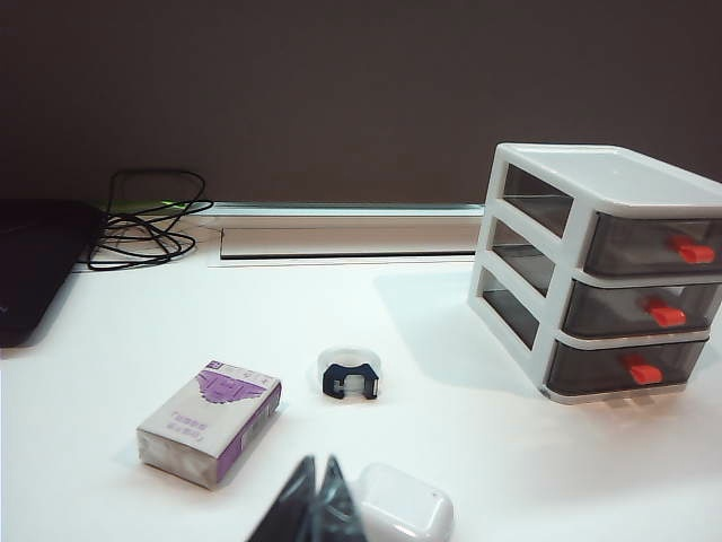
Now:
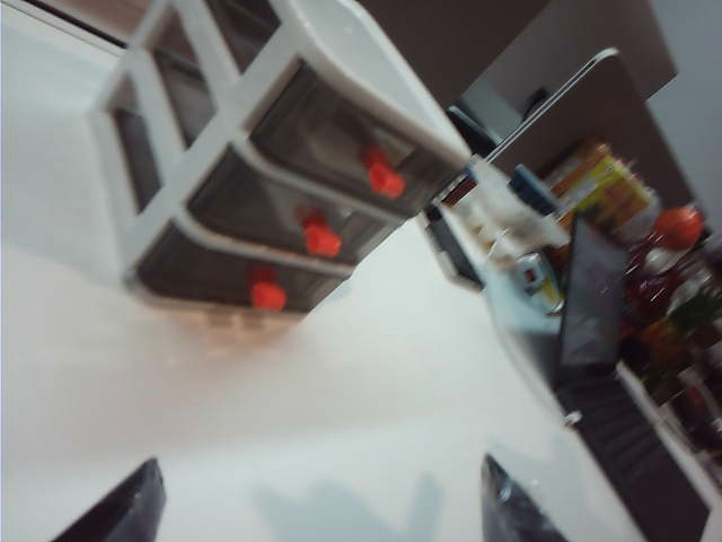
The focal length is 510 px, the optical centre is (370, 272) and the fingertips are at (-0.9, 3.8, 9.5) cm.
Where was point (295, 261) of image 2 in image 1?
[654, 339]
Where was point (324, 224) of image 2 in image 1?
[663, 304]
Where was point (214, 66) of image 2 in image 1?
[540, 240]
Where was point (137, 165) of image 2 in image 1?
[512, 321]
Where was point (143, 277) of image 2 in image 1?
[551, 386]
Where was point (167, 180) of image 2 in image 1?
[540, 318]
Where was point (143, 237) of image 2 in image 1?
[542, 358]
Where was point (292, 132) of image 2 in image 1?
[610, 255]
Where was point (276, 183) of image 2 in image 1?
[615, 290]
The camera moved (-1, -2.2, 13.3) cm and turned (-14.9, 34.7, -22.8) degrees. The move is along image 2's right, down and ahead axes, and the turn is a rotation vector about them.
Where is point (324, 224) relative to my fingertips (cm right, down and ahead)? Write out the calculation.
In image 1: (663, 304)
Lens distortion: small, but the parallax is too slight for a reliable depth
Estimated depth ≈ 28.4 cm
Right of the camera = (x − centre x) × depth ÷ focal length = (324 − 370) × 28.4 ÷ 510 = -2.6 cm
Down from the camera = (y − centre y) × depth ÷ focal length = (224 − 272) × 28.4 ÷ 510 = -2.7 cm
From the fingertips = (right, down, depth) − fingertips = (-2.6, -2.7, 28.4) − (-0.9, 3.8, 9.5) = (-1.7, -6.5, 18.9) cm
Between the fingers? no
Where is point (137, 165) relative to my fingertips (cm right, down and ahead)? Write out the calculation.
In image 1: (512, 321)
Lens distortion: small
Without the rotation = (512, 321) rotated by (14.9, -34.7, 22.8) degrees = (196, 175)
Disparity in x = 196 − 137 = 59 px
Pixels from centre = 196 − 370 = -174 px
Depth = (focal length × move right − pixels from centre × move ahead) ÷ disparity = (510 × (-1) − (-174) × 13.3) ÷ 59 = (-510 − (-2314.2)) ÷ 59 = 1804.2 ÷ 59 = 30.6 cm
Right of the camera ≈ -13.8 cm
Down from the camera ≈ -6.3 cm
From the fingertips = (right, down, depth) − fingertips = (-13.8, -6.3, 30.6) − (-0.9, 3.8, 9.5) = (-12.9, -10.1, 21.1) cm
Between the fingers? no
